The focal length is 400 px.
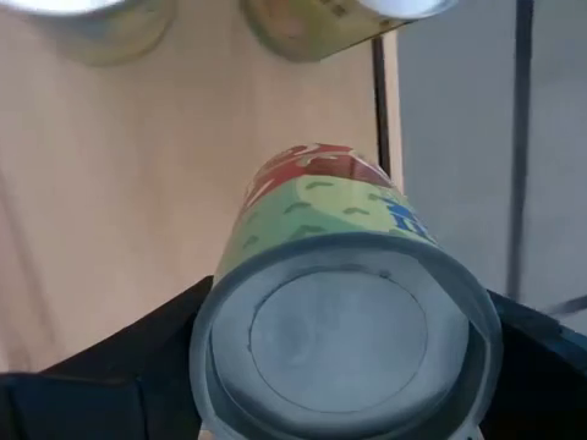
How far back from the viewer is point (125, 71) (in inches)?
8.01

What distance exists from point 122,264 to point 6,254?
83mm

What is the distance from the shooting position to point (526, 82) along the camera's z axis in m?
1.39

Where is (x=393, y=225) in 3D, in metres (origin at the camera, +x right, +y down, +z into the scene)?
(0.018, 0.001, 0.072)

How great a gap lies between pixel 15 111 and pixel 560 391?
27.8cm

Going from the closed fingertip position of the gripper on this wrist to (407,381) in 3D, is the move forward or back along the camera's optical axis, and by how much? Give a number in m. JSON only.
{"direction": "back", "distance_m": 0.028}

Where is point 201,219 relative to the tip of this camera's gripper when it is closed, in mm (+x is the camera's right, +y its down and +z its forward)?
(-66, -20, 124)

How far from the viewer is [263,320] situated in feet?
0.26

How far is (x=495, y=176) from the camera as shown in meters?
1.43

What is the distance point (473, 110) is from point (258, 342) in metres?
1.46

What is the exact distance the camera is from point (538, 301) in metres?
1.66

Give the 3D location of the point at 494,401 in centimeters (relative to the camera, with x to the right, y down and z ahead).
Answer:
(4.1, 3.7, 7.9)

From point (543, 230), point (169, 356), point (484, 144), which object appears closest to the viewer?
point (169, 356)

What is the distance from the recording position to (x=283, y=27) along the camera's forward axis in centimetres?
20.3

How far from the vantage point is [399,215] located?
79 millimetres

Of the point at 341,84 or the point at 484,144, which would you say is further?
the point at 484,144

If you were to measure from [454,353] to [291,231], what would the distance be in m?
0.04

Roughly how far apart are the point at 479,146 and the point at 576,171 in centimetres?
51.2

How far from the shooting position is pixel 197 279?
0.787 feet

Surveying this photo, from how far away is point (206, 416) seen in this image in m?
0.08

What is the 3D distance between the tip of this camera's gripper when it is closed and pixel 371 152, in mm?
167

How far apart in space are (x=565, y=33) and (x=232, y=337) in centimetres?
178.2

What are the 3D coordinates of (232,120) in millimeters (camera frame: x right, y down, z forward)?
(-34, -56, 225)

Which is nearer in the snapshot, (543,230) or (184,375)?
(184,375)

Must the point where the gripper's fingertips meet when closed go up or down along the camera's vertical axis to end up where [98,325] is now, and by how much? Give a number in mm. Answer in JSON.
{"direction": "down", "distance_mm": 42}

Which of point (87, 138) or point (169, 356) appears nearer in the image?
point (169, 356)

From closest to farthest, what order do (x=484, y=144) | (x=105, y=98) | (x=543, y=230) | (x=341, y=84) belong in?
(x=105, y=98)
(x=341, y=84)
(x=484, y=144)
(x=543, y=230)
